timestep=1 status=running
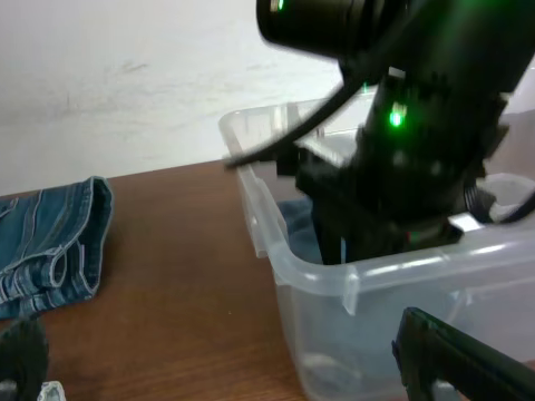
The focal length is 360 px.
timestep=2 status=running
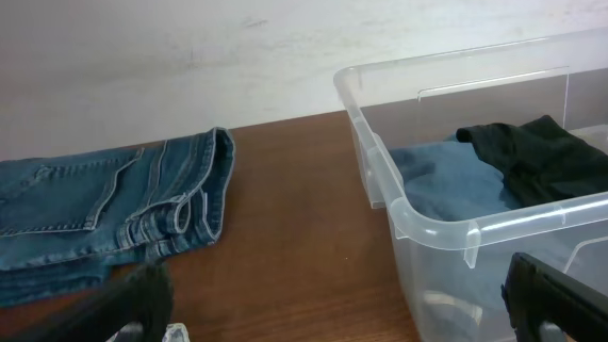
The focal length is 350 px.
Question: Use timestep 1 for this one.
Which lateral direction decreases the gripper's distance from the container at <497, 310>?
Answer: Right.

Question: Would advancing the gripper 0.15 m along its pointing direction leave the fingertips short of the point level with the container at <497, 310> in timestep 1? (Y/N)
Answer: N.

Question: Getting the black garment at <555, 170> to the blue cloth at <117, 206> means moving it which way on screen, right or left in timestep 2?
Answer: Left.

